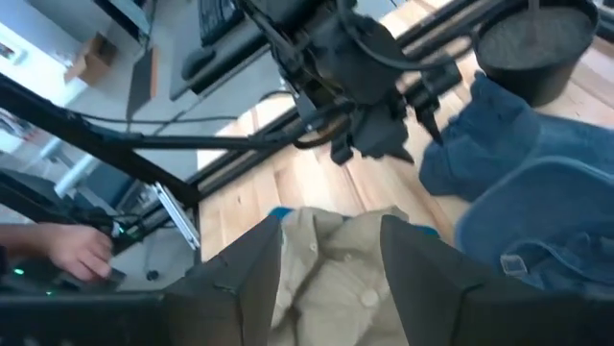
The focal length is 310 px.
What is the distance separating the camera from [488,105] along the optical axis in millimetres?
399

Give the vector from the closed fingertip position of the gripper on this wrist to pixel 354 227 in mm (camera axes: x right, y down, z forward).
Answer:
(44, 37, 226)

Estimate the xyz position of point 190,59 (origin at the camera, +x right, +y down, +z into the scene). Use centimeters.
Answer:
(-32.6, -33.4, 88.4)

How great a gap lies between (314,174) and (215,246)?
24.3 centimetres

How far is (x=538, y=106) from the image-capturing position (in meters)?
0.414

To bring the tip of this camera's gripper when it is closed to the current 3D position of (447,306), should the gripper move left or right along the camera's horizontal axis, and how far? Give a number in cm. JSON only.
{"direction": "right", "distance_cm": 2.1}

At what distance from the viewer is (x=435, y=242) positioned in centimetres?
8.2

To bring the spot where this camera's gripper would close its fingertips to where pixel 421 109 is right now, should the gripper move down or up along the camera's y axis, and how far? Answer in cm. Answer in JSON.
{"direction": "up", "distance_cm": 9.4}

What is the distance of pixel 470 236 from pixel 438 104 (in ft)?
0.514

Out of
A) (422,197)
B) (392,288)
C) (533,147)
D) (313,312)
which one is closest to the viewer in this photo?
(392,288)

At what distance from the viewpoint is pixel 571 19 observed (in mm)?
358

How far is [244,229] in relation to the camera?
592mm

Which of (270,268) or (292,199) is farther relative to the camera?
(292,199)

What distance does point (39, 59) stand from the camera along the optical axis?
4.513m

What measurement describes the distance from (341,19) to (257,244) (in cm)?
22.7

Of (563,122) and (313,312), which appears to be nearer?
(313,312)

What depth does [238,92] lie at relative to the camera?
8.581 feet

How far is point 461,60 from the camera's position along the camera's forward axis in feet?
1.703

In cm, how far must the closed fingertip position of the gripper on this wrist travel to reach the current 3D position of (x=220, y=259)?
4.9

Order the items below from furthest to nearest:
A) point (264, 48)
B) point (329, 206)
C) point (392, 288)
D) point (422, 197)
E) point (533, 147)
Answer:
1. point (264, 48)
2. point (329, 206)
3. point (422, 197)
4. point (533, 147)
5. point (392, 288)

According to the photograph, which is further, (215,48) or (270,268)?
(215,48)

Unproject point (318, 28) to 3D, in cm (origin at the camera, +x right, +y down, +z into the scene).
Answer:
(1.3, -13.1, 27.5)

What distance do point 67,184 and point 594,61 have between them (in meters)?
1.769

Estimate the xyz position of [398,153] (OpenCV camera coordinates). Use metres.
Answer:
(0.126, -0.030, 0.413)

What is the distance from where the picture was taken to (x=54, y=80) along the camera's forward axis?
4.641 metres

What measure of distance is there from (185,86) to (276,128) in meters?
0.396

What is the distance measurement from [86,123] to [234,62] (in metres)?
0.455
